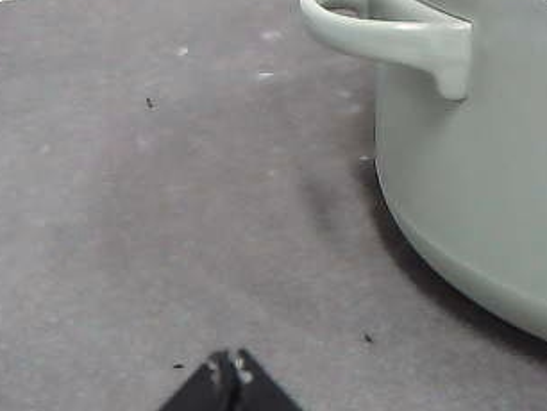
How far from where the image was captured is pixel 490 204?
262 millimetres

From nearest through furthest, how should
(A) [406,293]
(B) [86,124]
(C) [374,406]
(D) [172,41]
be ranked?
(C) [374,406] < (A) [406,293] < (B) [86,124] < (D) [172,41]

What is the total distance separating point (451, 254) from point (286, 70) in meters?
0.27

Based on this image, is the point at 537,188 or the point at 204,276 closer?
the point at 537,188

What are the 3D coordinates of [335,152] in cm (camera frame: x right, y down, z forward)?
(3.3, -2.8, 43.6)

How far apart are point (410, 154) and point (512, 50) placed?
0.225ft

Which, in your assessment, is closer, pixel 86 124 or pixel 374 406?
pixel 374 406

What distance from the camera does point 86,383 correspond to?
0.998 ft

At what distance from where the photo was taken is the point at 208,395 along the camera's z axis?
11.1 cm

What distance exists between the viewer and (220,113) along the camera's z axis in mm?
493

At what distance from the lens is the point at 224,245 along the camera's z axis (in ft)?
1.22

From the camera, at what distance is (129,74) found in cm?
56.3

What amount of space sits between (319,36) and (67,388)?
16.0 cm

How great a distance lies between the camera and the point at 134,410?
0.29 meters

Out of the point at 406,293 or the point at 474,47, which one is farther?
the point at 406,293

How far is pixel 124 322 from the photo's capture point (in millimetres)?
332

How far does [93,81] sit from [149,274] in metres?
0.24

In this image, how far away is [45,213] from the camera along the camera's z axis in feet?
1.36

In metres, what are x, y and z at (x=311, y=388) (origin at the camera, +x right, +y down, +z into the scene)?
(0.014, 0.066, 0.291)

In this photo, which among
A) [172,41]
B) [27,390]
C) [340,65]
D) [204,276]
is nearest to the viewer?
[27,390]

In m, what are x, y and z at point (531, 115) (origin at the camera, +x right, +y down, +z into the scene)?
(0.074, -0.026, 0.237)

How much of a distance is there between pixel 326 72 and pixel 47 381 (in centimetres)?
29.5

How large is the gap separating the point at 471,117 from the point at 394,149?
54 mm
